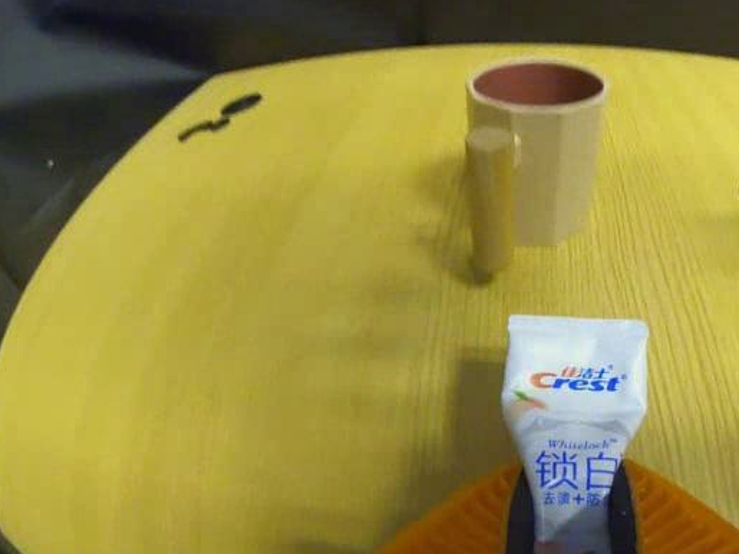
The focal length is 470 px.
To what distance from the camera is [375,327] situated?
233mm

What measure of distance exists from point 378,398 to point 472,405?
0.143 ft

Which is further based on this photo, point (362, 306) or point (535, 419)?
point (362, 306)

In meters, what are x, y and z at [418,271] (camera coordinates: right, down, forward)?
(0.027, -0.003, 0.251)

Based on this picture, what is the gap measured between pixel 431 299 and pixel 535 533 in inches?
5.91

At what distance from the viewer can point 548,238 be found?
23.6 centimetres

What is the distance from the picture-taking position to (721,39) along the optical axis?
34.3cm

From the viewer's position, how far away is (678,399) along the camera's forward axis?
161 mm

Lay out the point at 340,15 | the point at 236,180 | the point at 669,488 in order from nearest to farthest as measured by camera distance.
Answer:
the point at 669,488 < the point at 236,180 < the point at 340,15

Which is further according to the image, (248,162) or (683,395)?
(248,162)

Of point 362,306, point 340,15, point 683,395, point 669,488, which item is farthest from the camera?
point 340,15

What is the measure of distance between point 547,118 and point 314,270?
0.522ft

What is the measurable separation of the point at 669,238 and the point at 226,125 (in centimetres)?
42.7

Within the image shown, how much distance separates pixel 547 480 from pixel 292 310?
0.17 meters

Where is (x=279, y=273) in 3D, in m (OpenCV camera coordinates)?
(-0.056, -0.002, 0.277)

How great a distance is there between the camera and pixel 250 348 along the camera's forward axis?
244mm

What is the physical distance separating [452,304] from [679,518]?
162mm

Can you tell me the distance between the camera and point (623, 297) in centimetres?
20.5

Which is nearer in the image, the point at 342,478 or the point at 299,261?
the point at 342,478

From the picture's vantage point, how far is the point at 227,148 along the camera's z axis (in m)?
0.41

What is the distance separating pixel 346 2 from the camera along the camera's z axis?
444 mm

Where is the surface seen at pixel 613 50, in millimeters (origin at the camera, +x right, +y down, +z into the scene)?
(245, -296, 407)

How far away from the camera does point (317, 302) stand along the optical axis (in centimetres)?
25.4
